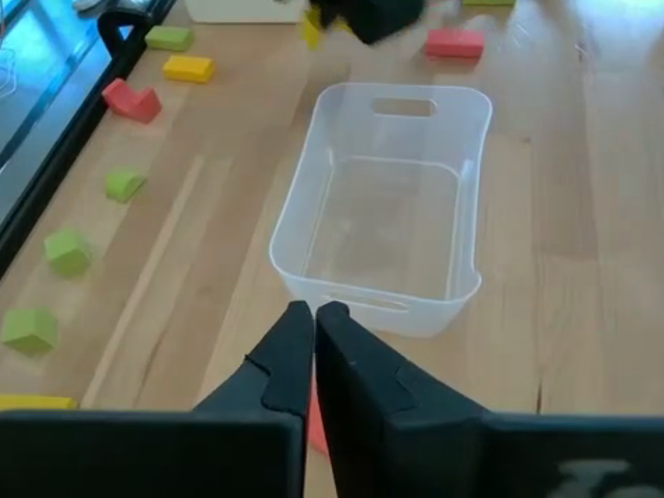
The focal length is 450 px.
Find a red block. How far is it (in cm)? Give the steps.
Pixel: (449, 42)
Edge pixels: (426, 43), (483, 43)
Size in pixels = 483 - 426 = 57 px
True size ~ 6.0 cm
Distance from the camera = focal length * true size / size in pixels = 450 * 6.0 / 57 = 47.4 cm
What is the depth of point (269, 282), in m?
0.394
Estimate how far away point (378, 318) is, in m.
0.331
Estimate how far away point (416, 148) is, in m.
0.428
